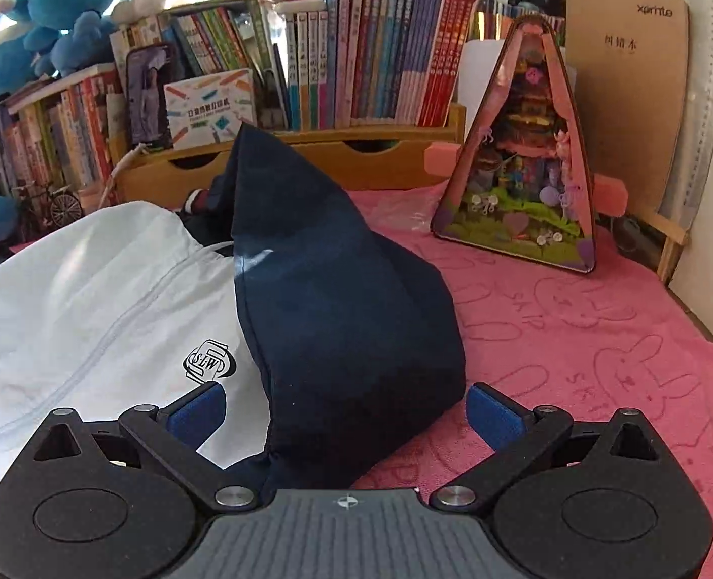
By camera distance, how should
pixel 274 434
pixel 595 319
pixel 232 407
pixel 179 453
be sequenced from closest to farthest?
1. pixel 179 453
2. pixel 274 434
3. pixel 232 407
4. pixel 595 319

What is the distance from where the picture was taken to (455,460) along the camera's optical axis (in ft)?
0.630

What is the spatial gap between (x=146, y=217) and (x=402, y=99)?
372mm

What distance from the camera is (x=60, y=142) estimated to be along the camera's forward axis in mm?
444

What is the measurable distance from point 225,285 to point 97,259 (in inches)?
5.72

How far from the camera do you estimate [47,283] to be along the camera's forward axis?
0.880 ft

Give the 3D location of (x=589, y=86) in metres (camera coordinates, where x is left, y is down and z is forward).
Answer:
(-0.295, -0.256, 0.358)

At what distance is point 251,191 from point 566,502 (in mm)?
258

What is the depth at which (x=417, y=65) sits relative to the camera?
459 millimetres

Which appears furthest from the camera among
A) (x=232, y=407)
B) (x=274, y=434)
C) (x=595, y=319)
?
(x=595, y=319)

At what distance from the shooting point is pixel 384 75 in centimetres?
46.4

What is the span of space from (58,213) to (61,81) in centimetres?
21.9

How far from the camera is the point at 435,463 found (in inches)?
7.53

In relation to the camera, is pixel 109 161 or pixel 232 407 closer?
pixel 232 407

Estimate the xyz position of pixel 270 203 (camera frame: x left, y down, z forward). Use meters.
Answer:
(0.060, -0.061, 0.257)

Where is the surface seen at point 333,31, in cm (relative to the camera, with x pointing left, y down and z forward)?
(2.8, -33.7, 41.0)

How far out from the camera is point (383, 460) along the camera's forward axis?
0.194 m

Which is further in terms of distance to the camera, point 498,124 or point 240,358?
point 498,124

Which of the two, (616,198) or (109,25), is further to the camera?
(109,25)

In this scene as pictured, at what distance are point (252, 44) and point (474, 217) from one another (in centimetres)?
39.3

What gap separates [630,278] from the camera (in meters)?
0.333

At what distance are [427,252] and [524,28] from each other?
0.793ft

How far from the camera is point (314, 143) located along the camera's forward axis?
471 millimetres
